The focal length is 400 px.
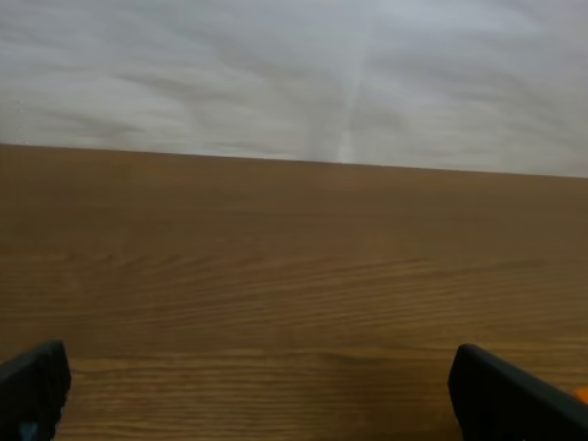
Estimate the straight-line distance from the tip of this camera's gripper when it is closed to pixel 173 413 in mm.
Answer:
194

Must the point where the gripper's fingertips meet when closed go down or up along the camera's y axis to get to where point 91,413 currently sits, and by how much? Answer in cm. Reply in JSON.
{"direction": "down", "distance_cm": 8.8}

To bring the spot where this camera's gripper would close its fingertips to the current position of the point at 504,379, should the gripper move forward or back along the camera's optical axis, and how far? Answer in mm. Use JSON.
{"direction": "back", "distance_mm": 17}

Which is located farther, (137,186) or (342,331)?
(137,186)

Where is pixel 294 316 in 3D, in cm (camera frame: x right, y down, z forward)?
(0.0, 8.5, 35.0)

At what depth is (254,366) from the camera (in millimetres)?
297

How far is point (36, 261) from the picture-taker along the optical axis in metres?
0.346

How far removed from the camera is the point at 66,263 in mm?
352

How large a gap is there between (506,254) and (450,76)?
0.291m

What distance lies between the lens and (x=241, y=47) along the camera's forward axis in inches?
21.43

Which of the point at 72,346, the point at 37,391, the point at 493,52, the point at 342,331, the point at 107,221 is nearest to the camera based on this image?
the point at 37,391

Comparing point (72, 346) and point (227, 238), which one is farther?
point (227, 238)

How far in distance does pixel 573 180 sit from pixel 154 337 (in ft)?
2.637

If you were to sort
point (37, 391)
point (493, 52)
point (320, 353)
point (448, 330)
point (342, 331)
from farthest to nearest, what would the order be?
1. point (493, 52)
2. point (448, 330)
3. point (342, 331)
4. point (320, 353)
5. point (37, 391)

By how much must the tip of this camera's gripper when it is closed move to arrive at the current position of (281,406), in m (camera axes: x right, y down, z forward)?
(0.000, 0.092, 0.177)

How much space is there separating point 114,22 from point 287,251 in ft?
1.222

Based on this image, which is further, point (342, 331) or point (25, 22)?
point (25, 22)

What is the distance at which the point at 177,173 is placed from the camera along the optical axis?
21.39 inches

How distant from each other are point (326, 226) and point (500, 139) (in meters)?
0.412

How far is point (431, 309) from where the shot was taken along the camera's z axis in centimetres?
39.3

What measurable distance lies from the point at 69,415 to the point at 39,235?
0.214m

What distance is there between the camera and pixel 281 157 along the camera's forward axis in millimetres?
649

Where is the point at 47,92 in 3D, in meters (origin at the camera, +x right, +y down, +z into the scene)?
(-0.341, -0.177, 0.515)

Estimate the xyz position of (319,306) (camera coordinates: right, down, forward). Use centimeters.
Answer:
(2.2, 7.9, 36.7)

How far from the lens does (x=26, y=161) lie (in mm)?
501

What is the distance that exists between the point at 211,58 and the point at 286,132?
0.522 feet

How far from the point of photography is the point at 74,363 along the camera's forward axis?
26.8 centimetres
